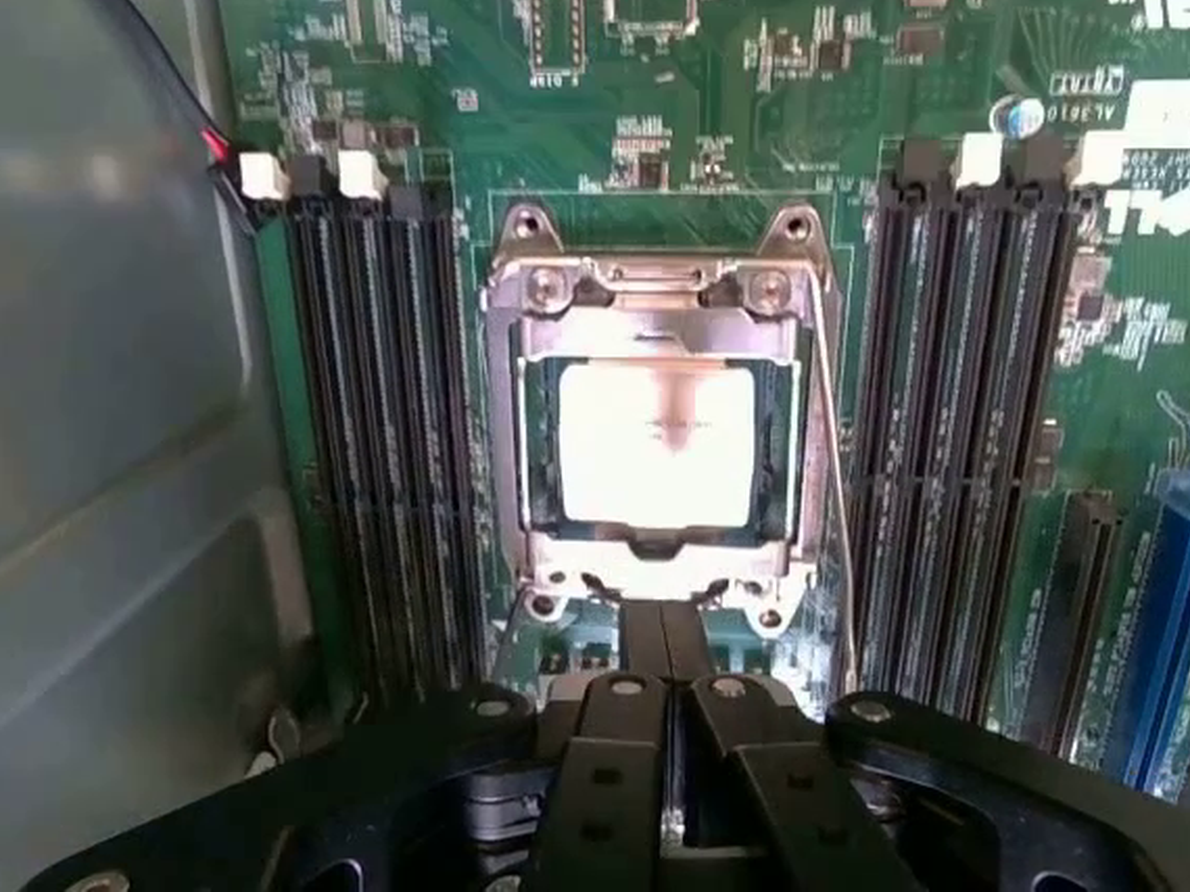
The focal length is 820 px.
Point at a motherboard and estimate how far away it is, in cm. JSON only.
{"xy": [902, 155], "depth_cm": 14.6}
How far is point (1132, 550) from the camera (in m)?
0.185
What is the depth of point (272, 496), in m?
0.204
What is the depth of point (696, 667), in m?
0.124
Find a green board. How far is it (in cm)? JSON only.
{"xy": [758, 55], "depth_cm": 15.9}
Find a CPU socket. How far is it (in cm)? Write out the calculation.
Location: (662, 437)
Endpoints: (491, 420), (825, 420)
Span in the image = 825 − 491 = 334 px
True span ≈ 7.5 cm
Distance from the camera = focal length × true span / span in the image = 820 × 7.5 / 334 = 18.4 cm
